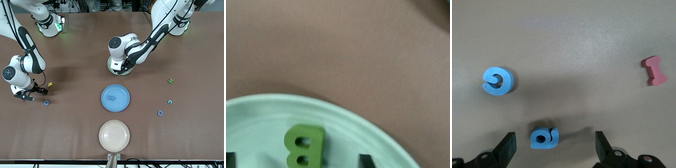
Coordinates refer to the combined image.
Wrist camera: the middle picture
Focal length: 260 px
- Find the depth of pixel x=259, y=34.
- approx. 16.7 centimeters
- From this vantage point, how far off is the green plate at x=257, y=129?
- approx. 16.6 centimeters
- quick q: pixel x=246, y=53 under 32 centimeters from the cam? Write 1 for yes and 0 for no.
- 1
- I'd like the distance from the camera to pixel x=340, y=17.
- approx. 16.2 centimeters
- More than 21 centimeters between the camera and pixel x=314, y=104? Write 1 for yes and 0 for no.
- 0
